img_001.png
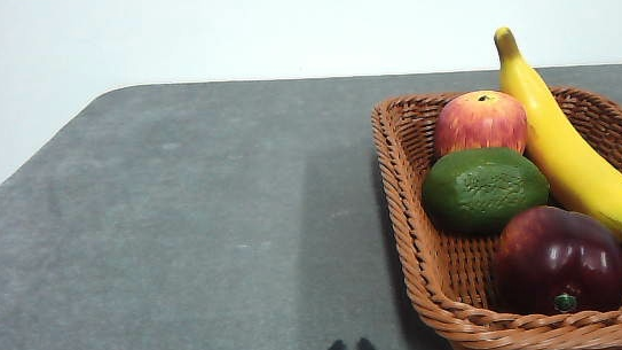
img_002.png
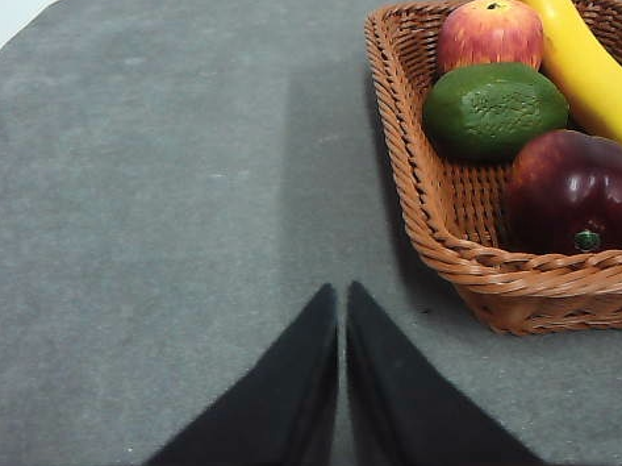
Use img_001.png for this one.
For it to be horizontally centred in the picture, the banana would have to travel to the left.
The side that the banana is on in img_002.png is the right.
